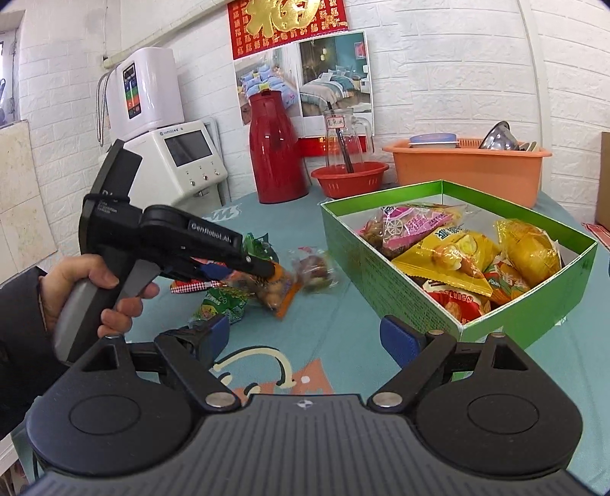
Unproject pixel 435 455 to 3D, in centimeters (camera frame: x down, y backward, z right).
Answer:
(3.7, -3.8, 2.3)

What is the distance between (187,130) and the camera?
2.516 feet

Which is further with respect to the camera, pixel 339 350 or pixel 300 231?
pixel 300 231

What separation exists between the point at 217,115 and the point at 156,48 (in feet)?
1.056

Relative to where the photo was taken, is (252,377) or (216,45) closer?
(252,377)

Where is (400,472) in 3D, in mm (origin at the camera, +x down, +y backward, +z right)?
(38, -35, 16)

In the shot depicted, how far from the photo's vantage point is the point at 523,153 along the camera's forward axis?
0.332 m

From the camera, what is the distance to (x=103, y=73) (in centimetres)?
80.0

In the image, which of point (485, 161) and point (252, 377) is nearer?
point (252, 377)

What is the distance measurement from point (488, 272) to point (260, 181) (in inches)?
23.86

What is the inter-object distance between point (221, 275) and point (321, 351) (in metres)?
0.135

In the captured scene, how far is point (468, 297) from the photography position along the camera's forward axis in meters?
0.181

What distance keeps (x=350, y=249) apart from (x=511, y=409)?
252 mm

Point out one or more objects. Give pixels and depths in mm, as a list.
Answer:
- green box (385, 275): 216 mm
- teal-clothed table (324, 336): 245 mm
- loose snack packets (275, 282): 282 mm

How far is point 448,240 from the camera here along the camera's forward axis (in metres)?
0.208

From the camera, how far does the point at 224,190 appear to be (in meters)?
0.927

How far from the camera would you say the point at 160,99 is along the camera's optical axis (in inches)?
27.08

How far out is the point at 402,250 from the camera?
23.2 cm
